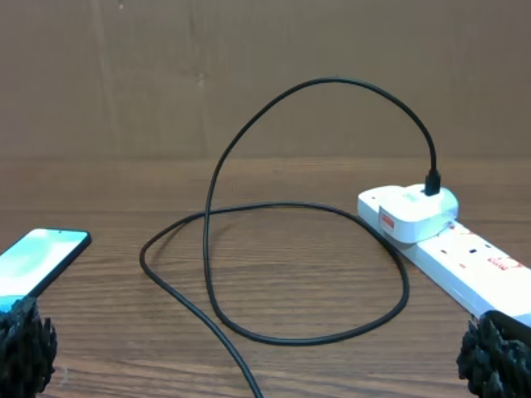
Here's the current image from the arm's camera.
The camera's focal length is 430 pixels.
| the phone lateral side | Left |
| gripper advance to level with the phone | 25 cm |
